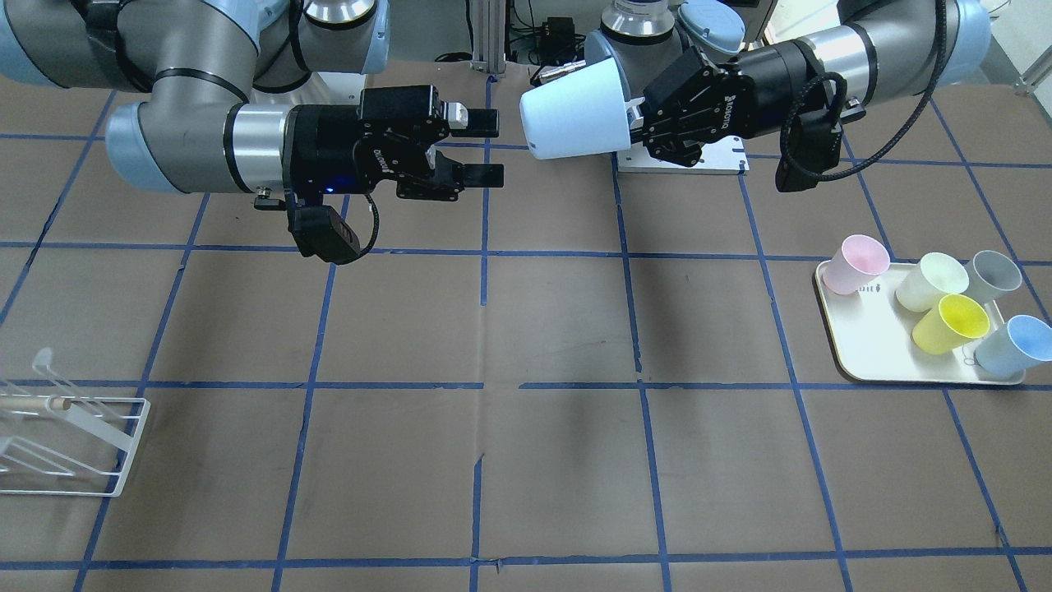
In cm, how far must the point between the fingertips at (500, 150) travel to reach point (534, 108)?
4.7
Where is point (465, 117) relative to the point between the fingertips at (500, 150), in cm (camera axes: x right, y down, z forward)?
-2.4, -1.1, -5.4
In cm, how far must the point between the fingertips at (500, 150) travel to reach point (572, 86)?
8.1
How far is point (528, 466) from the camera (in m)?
0.80
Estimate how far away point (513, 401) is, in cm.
83.7
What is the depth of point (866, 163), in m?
1.11
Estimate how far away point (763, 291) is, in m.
0.95
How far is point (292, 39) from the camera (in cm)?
91.0
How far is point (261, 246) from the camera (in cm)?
95.1
